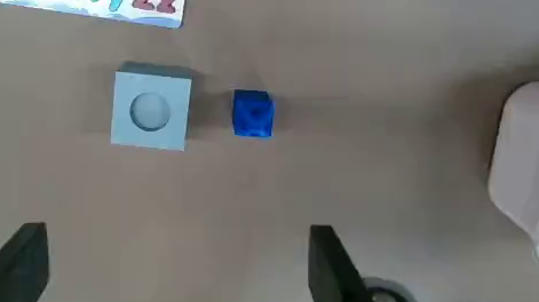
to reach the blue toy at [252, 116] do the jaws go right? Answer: Yes.
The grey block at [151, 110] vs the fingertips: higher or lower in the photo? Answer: Higher.
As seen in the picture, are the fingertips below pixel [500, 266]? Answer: No.
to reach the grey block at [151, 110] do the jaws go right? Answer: No.
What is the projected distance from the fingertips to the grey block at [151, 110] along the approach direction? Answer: ~38.4 centimetres.
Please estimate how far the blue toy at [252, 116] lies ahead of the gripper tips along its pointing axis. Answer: ~38.4 centimetres.
